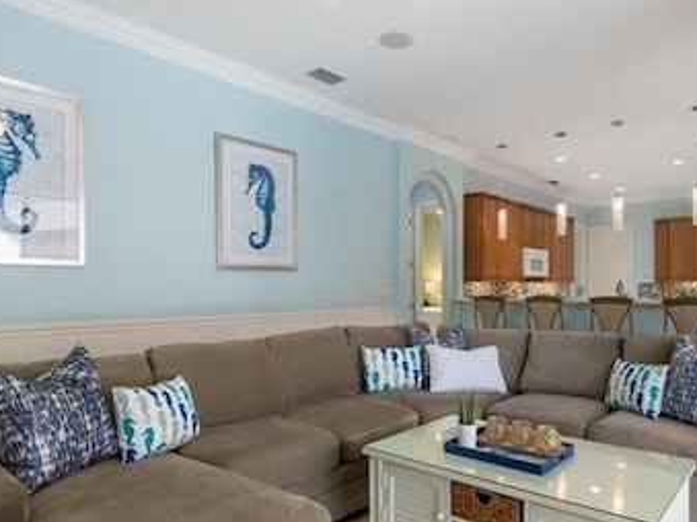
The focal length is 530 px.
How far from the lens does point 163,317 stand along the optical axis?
3.76 metres

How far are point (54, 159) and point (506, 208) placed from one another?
5039 mm

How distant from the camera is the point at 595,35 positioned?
332 cm

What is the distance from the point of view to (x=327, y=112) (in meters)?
4.83

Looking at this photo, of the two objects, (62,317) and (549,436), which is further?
(62,317)

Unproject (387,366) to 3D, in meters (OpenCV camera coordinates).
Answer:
(0.29, 0.72, 3.46)

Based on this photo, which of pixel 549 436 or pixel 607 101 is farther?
pixel 607 101

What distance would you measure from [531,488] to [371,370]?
1776mm

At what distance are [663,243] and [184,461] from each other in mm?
8441

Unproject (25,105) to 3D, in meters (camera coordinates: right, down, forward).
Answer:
(-1.77, -0.86, 3.27)

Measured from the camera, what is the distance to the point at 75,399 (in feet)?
7.20

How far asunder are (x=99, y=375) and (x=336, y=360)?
1.37 metres

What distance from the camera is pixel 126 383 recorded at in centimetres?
253

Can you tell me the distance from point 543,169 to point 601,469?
5866 millimetres

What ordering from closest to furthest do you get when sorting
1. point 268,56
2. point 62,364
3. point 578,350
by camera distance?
point 62,364, point 578,350, point 268,56

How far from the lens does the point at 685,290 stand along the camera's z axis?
6.53m

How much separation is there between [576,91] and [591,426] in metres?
2.92

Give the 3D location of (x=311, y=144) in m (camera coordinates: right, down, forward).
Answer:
(-0.28, -0.99, 4.71)

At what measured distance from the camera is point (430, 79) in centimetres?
418

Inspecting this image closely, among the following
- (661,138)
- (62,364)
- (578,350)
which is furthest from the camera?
(661,138)

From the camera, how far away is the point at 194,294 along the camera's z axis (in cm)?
395

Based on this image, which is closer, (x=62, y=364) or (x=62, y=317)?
(x=62, y=364)

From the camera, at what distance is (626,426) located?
2.44 m
